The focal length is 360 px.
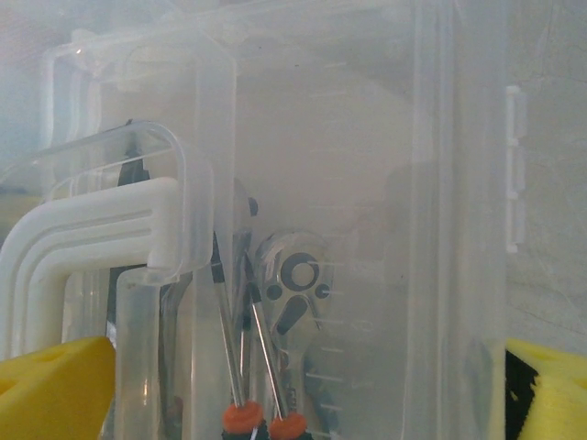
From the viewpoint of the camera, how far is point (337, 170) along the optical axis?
0.607 feet

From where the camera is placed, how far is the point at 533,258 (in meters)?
0.157

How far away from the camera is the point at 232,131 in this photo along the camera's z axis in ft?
0.675

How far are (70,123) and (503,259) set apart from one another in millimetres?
276

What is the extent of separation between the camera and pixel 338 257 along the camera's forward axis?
0.172 metres

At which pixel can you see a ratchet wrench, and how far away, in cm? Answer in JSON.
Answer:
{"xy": [298, 275], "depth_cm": 16.9}

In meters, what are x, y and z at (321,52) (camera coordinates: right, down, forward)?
(0.017, -0.090, 0.192)

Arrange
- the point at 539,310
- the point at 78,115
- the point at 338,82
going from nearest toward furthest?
the point at 539,310, the point at 338,82, the point at 78,115

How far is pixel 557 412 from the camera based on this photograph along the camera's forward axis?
6.6 centimetres

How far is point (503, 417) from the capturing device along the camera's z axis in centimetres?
8.2

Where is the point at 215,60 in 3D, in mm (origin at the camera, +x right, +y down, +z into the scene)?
(-43, -95, 213)

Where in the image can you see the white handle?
(92, 238)

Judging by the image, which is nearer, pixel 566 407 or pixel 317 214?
pixel 566 407

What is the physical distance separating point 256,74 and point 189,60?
0.152 feet

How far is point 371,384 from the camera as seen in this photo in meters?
0.162

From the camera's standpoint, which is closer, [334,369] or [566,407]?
[566,407]

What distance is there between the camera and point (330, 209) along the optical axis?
0.182 metres

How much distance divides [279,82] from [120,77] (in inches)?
4.36

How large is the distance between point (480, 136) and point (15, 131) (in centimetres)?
31.2
